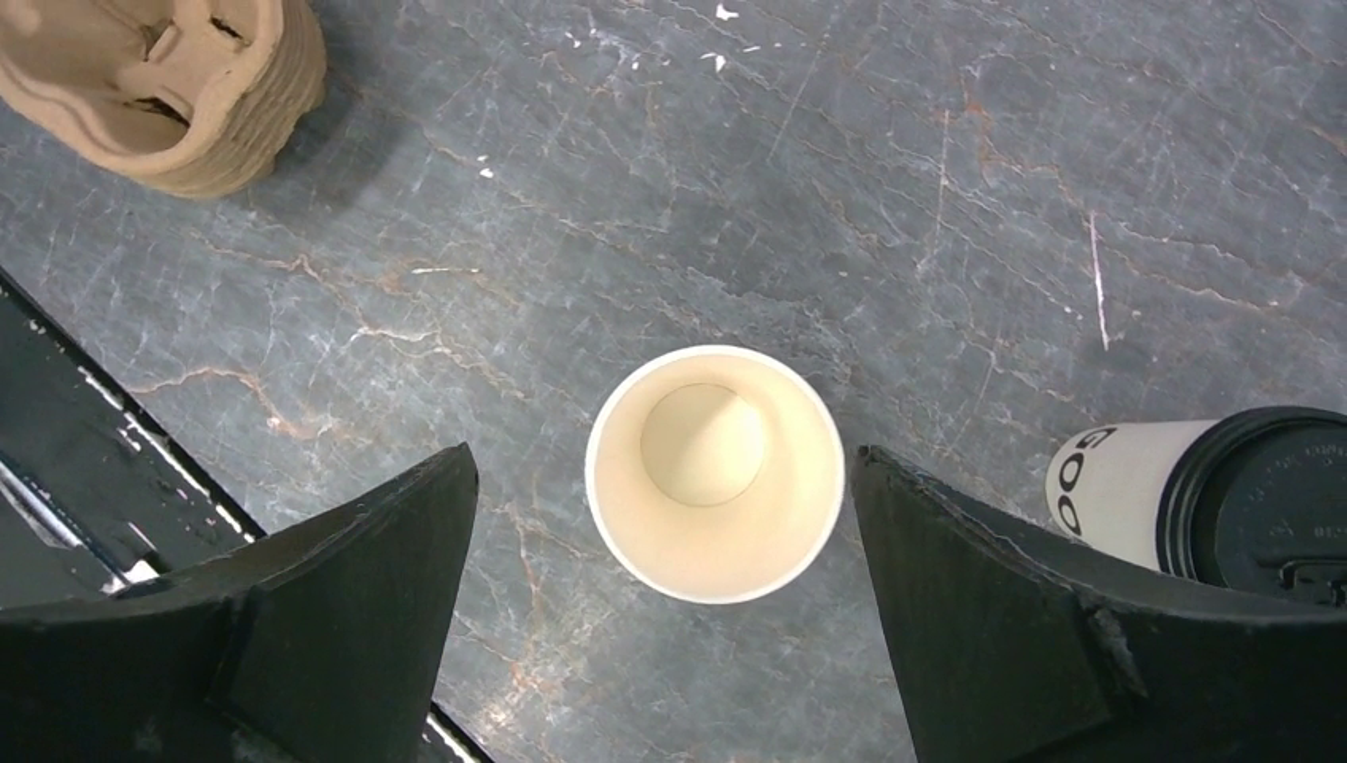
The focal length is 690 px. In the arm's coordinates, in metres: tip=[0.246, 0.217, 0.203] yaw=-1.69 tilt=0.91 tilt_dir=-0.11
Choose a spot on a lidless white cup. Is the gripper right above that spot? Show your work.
Lidless white cup: pixel (714, 457)
Where the gripper would land: (669, 426)
Gap right in the image ≈ 0.023 m
Gap up in the image ≈ -0.015 m
Image right, in the arm's axes = (cos(yaw), sin(yaw)) = (cos(-1.69), sin(-1.69)) = (-0.119, -0.993)
Image up, in the arm's axes = (-sin(yaw), cos(yaw)) = (0.993, -0.119)
Move = gap right × image right + gap up × image up = 0.023 × (-0.119, -0.993) + (-0.015) × (0.993, -0.119) = (-0.018, -0.021) m
New position = tip + move = (0.246, 0.217) + (-0.018, -0.021) = (0.228, 0.196) m
Length of the move = √((-0.018)² + (-0.021)²) = 0.028 m
Lined up (within 0.02 m)? 0.028 ≥ 0.02, so no
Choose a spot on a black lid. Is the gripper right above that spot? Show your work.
Black lid: pixel (1269, 507)
Where the gripper would land: (669, 426)
Gap right in the image ≈ 0.201 m
Gap up in the image ≈ -0.022 m
Image right, in the arm's axes = (cos(yaw), sin(yaw)) = (cos(-1.69), sin(-1.69)) = (-0.119, -0.993)
Image up, in the arm's axes = (-sin(yaw), cos(yaw)) = (0.993, -0.119)
Move = gap right × image right + gap up × image up = 0.201 × (-0.119, -0.993) + (-0.022) × (0.993, -0.119) = (-0.046, -0.197) m
New position = tip + move = (0.246, 0.217) + (-0.046, -0.197) = (0.200, 0.020) m
Length of the move = √((-0.046)² + (-0.197)²) = 0.202 m
Lined up (within 0.02 m)? 0.202 ≥ 0.02, so no
